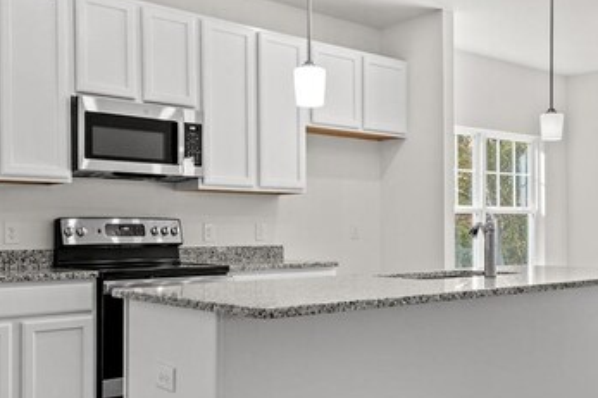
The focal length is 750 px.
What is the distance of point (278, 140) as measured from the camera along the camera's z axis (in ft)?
15.6

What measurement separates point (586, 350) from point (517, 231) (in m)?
3.65

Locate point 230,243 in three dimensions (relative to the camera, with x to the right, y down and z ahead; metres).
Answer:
(-0.44, 0.29, 4.83)

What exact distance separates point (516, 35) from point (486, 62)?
78 centimetres

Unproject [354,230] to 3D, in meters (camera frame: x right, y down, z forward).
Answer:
(0.41, 0.23, 5.49)

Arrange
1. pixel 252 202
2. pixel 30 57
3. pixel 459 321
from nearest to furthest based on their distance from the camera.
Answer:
1. pixel 459 321
2. pixel 30 57
3. pixel 252 202

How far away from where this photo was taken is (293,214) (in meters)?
5.16

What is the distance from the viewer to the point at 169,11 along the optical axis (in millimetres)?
4281

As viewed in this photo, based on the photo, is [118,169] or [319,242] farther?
[319,242]

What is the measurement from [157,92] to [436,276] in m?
1.89

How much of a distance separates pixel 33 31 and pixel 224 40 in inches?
43.7

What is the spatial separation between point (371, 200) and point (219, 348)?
3638mm

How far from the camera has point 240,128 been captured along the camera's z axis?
15.0 feet

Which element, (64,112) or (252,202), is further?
(252,202)

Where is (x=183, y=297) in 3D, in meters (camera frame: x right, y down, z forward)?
(-0.33, 0.28, 2.18)

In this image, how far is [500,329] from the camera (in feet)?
9.67

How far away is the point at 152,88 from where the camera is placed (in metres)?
4.19

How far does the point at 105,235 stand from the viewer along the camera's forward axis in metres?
4.16

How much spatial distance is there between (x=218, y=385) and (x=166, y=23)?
268 centimetres

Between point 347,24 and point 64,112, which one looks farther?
point 347,24

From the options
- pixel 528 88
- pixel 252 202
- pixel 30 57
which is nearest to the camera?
pixel 30 57

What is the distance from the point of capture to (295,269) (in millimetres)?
4526

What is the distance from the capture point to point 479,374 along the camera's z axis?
2848mm
